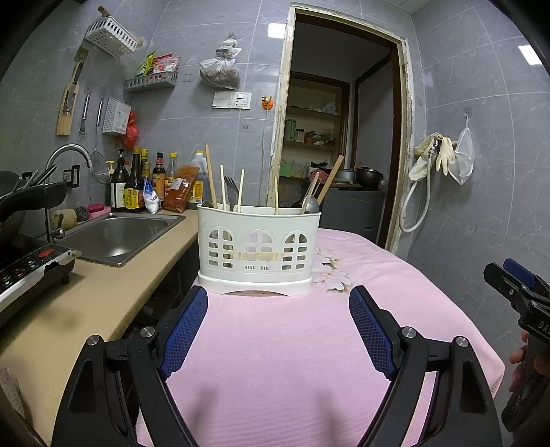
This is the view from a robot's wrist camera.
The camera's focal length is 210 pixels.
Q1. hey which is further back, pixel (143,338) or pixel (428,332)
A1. pixel (428,332)

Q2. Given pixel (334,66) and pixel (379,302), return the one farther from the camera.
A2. pixel (334,66)

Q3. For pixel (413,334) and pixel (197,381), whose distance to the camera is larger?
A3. pixel (197,381)

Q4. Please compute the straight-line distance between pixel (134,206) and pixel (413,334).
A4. approx. 0.871 metres

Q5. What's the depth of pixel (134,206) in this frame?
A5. approx. 0.679 metres

